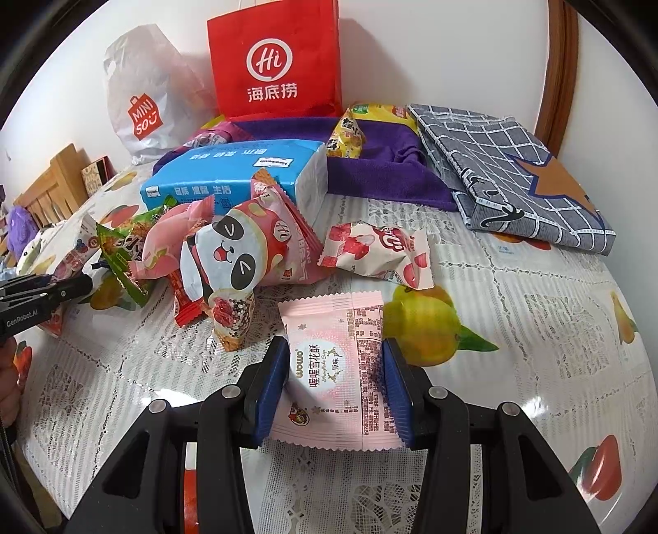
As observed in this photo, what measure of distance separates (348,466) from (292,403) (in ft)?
0.127

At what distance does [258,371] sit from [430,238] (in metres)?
0.164

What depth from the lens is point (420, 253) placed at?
0.164m

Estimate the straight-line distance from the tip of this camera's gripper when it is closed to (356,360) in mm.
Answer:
27

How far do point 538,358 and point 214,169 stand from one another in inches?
10.29

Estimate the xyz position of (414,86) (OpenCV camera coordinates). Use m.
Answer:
(0.161, -0.388, 0.379)

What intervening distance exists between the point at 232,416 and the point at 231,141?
1.012ft

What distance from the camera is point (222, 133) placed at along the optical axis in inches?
9.98

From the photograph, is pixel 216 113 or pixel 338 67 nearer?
pixel 338 67

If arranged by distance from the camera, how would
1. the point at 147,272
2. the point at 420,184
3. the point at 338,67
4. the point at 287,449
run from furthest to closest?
the point at 338,67 → the point at 420,184 → the point at 147,272 → the point at 287,449

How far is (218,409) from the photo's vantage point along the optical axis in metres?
0.064

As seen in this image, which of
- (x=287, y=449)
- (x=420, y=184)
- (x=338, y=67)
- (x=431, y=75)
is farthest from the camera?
(x=431, y=75)

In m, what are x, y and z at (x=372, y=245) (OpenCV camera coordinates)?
(0.022, -0.019, 0.145)

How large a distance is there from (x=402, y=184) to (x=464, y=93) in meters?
0.386

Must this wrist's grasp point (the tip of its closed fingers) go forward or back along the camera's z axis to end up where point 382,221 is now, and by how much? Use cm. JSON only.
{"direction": "forward", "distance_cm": 8.0}

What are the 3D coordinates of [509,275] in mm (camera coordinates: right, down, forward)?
(137, -3, 165)

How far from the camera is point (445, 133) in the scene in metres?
0.251

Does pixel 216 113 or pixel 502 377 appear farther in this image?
pixel 216 113

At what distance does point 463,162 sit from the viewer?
0.205 m

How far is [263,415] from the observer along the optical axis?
0.227ft

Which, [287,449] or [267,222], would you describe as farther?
[267,222]

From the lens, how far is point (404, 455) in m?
0.091

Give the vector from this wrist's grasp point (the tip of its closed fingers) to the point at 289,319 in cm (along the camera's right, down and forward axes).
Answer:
(-2.2, -1.7, -1.1)

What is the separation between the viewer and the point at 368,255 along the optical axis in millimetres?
145

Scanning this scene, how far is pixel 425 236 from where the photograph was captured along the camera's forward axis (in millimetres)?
179

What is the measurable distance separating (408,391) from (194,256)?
10.3cm

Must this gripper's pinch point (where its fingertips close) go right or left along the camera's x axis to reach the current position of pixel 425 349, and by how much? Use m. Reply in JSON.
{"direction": "right", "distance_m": 0.048}
